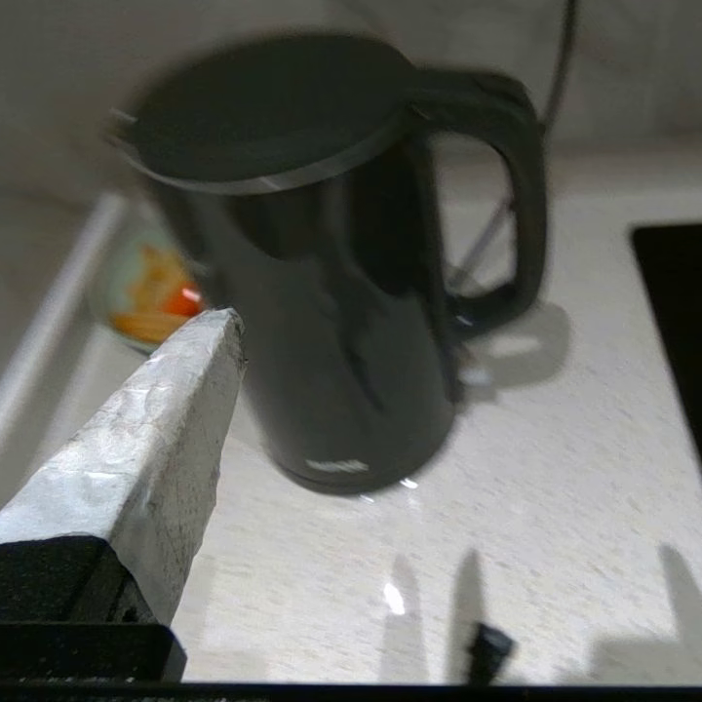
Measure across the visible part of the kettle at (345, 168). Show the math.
Actual size ≈ 23.3 cm
Opposite edges: (280, 37), (458, 396)
Size in the image = sqrt((458 - 280)^2 + (396 - 37)^2) = 401 px
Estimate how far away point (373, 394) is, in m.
0.354
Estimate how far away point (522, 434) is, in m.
0.439
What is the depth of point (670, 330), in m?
0.483
